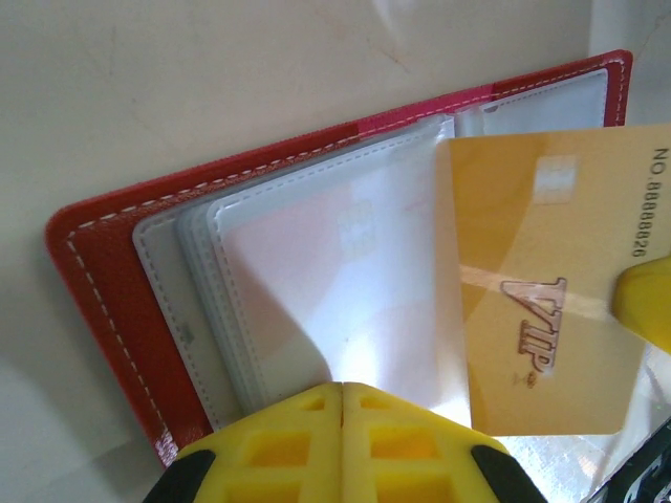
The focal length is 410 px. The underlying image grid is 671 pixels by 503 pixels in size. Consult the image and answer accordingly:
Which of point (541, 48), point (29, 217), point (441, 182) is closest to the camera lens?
point (29, 217)

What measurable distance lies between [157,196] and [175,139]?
10 millimetres

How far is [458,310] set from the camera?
0.108 m

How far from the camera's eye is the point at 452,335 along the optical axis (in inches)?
4.30

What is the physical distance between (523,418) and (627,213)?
66 millimetres

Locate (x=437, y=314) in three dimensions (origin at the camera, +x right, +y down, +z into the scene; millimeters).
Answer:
(25, 16, 103)

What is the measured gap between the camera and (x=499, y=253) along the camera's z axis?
0.100m

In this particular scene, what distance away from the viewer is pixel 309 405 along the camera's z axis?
8.1 centimetres

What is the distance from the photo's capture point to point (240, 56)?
7.2 centimetres

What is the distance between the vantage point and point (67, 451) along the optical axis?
2.94 inches

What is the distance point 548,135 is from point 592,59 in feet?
0.202

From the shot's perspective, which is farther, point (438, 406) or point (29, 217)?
point (438, 406)

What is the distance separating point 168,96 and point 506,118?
8.2cm

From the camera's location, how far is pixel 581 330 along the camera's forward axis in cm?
10.6

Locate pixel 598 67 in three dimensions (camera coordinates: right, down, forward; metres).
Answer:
(0.079, -0.055, 0.123)

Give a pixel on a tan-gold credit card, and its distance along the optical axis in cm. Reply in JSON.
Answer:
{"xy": [535, 272], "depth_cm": 10.1}

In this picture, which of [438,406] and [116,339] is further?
[438,406]

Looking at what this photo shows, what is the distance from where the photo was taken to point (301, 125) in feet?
0.269
